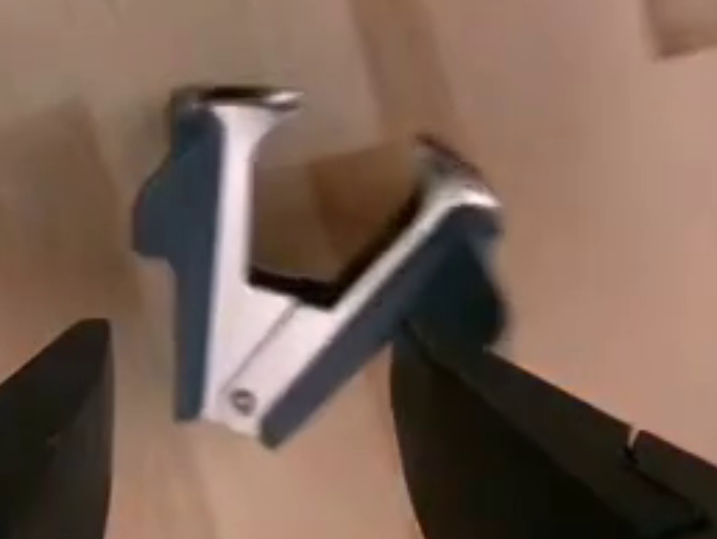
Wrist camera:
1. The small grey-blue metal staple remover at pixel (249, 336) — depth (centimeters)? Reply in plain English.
Measured from the camera, the small grey-blue metal staple remover at pixel (249, 336) is 12.9 centimeters away.
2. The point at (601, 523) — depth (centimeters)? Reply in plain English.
Measured from the camera, the point at (601, 523) is 6.8 centimeters away.
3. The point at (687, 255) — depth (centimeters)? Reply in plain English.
Measured from the camera, the point at (687, 255) is 16.0 centimeters away.
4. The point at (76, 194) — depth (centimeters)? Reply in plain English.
Measured from the camera, the point at (76, 194) is 14.0 centimeters away.
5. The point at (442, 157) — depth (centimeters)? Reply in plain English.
Measured from the camera, the point at (442, 157) is 13.9 centimeters away.
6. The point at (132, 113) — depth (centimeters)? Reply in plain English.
Measured from the camera, the point at (132, 113) is 13.9 centimeters away.
